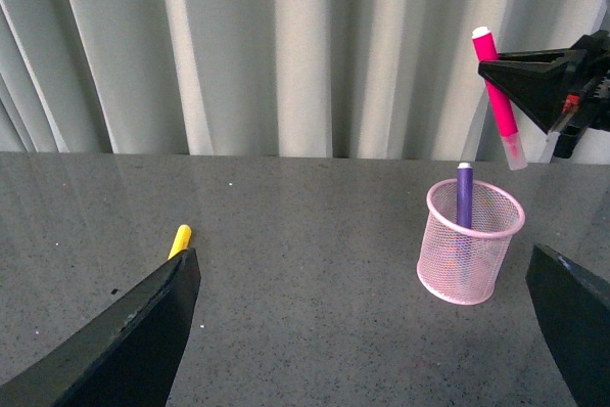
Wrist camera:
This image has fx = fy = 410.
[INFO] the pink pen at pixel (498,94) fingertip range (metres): 0.269
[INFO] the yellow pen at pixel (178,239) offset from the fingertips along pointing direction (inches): 11.3
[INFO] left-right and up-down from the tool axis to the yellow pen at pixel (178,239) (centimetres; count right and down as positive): (-17.0, 22.3)
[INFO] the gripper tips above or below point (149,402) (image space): above
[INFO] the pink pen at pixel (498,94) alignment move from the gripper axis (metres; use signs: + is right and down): (0.132, 0.035)
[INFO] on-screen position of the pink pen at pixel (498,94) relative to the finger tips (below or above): above
